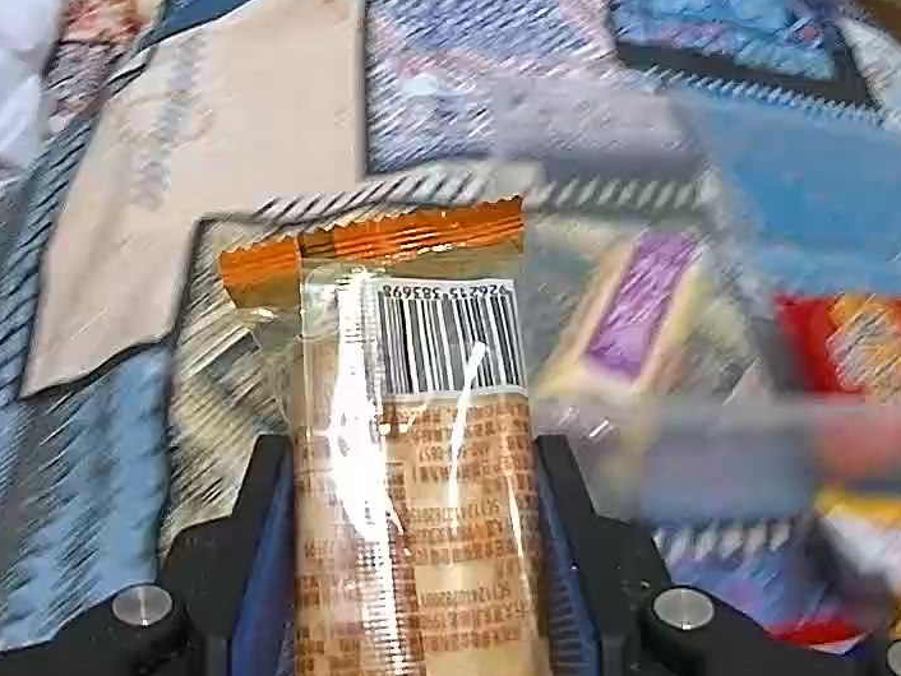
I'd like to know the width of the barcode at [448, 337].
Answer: It's about 2.1 cm across.
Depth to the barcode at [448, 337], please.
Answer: The depth is 11.3 cm.
